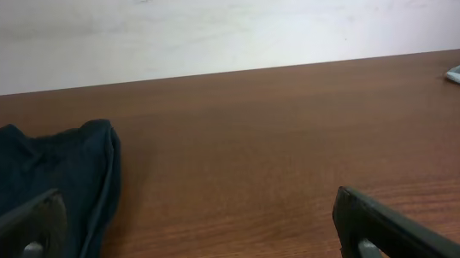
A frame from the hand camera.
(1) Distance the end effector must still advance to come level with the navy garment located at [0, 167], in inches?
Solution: Around 7.6 in forward.
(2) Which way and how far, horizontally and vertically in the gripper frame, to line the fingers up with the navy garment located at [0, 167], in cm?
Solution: Move 24.2 cm left and 14.1 cm down.
